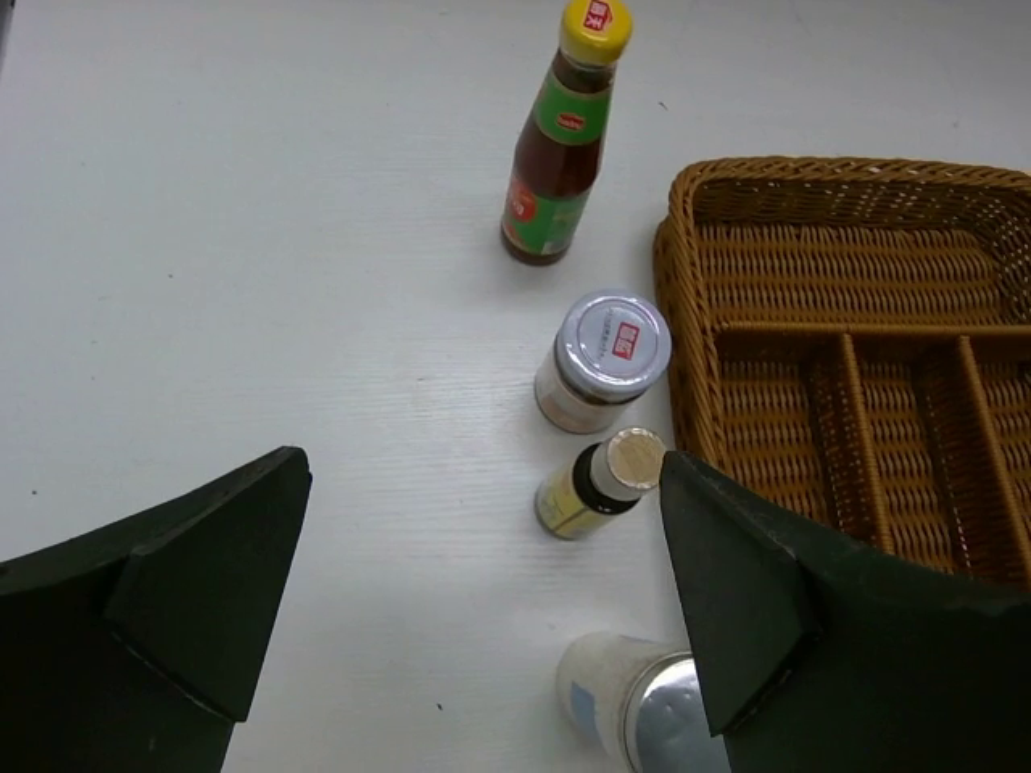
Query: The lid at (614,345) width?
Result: ~0.059 m
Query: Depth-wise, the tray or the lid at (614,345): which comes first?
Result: the lid
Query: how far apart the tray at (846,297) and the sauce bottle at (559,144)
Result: ~0.268 m
